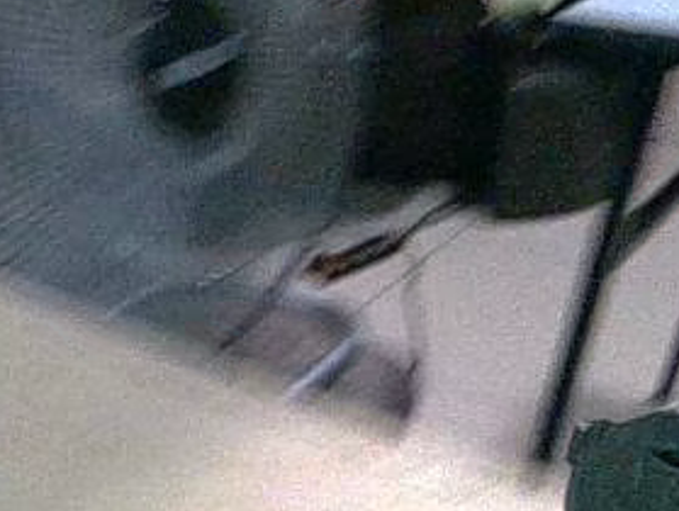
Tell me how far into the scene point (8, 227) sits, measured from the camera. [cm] 58.3 cm
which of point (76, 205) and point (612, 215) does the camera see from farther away point (612, 215)
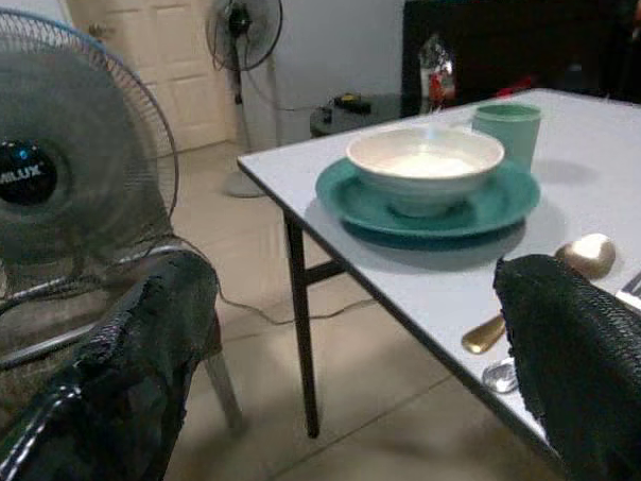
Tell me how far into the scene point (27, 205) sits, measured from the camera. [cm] 66.4 cm
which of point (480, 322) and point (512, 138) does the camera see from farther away point (512, 138)
